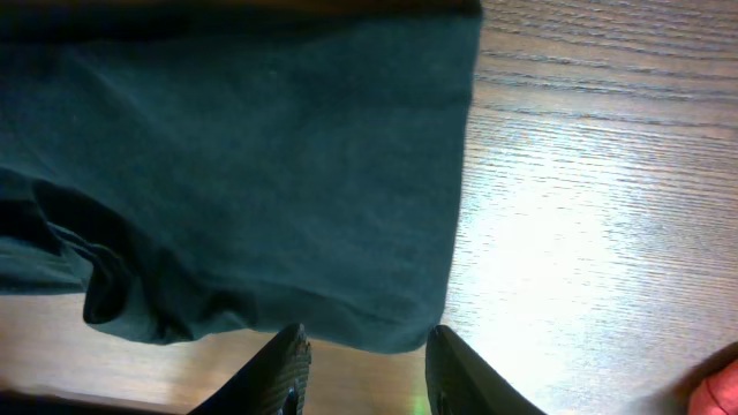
Input: Can you tell how far pixel (220, 73) is from the camera?
A: 14.8 cm B: 30.4 cm
Output: A
Input: Need the camera-distance difference: pixel (649, 370) minus pixel (595, 17).
A: 11.0 cm B: 19.4 cm C: 34.1 cm
Output: A
Input: Quick one: depth of pixel (144, 158)?
A: 17.3 cm B: 8.0 cm
Output: A
Input: depth of pixel (129, 68)
A: 59.2 cm B: 14.8 cm C: 29.6 cm D: 118.2 cm
Output: B
Input: Please estimate how far pixel (724, 283) lies from pixel (181, 110).
A: 28.0 cm B: 12.9 cm
Output: A
Input: Work out how far pixel (649, 370) is from pixel (144, 158).
A: 47.7 cm B: 32.3 cm
Output: B
Input: Pixel (181, 110) nearer to the lens than pixel (724, 283)?
A: No B: Yes
Output: B
